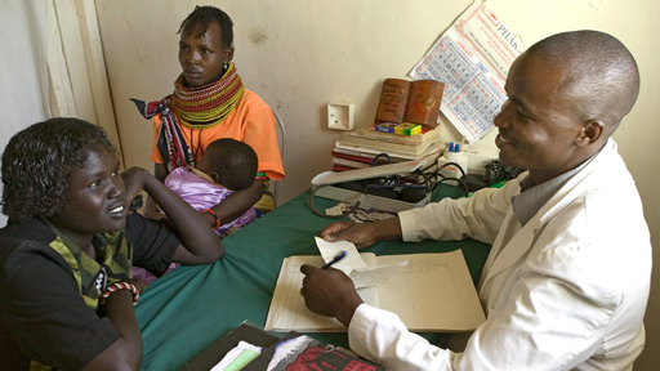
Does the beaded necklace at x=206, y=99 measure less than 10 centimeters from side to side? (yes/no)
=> no
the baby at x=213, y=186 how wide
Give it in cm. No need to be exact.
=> It's about 27 centimeters across.
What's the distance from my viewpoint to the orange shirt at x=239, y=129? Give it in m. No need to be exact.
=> Somewhere near 1.73 meters.
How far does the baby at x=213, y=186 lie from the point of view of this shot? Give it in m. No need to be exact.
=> That's 1.63 meters.
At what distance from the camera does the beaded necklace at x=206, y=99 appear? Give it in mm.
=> It's 1689 millimeters away.
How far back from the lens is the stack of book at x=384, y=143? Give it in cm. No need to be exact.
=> It's roughly 167 centimeters from the lens.
